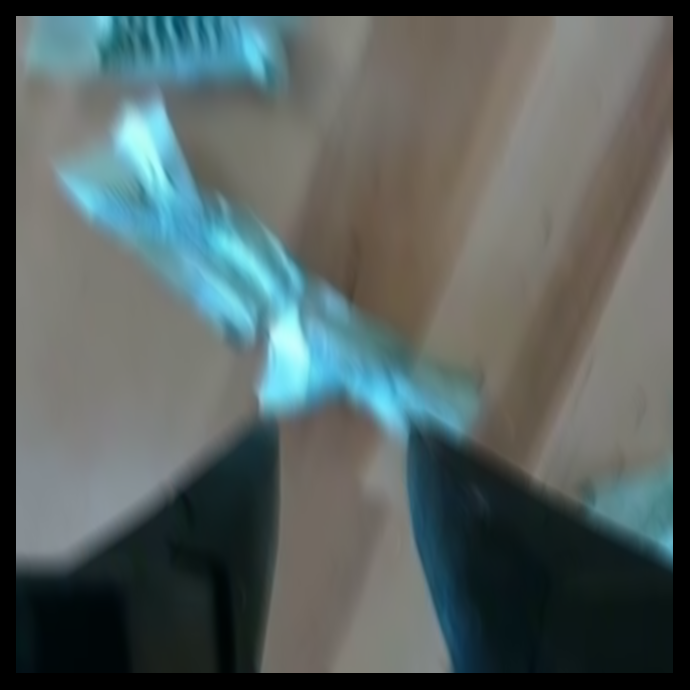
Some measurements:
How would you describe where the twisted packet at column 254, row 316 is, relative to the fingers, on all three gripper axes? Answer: 2.1 cm to the left / 1.4 cm up / 4.3 cm forward
